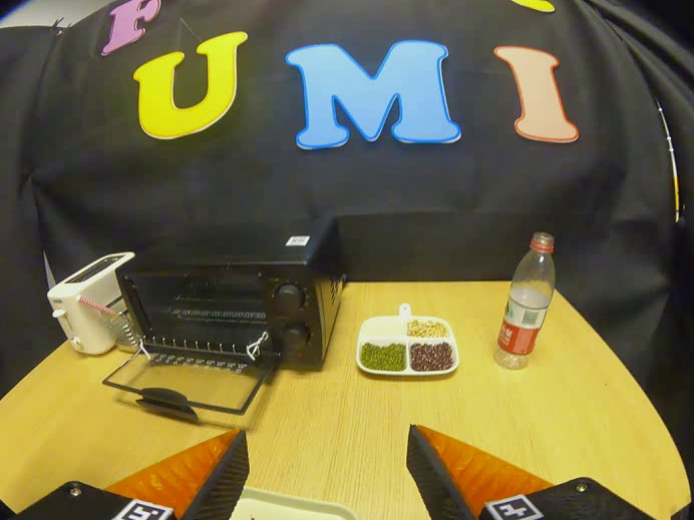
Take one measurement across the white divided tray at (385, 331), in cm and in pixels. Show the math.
Actual size ≈ 15.9 cm
Edges: (357, 339), (454, 339)
Apparent size = 454 − 357 = 97 px
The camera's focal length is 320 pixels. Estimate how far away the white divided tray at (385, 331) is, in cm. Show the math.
Distance = focal length × actual size / apparent size = 320 × 15.9 / 97 = 52.5 cm
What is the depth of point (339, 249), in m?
0.594
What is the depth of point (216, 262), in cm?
42.1
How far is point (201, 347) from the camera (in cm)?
45.2
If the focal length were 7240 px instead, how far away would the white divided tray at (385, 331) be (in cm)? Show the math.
Distance = focal length × actual size / apparent size = 7240 × 15.9 / 97 = 1186.8 cm
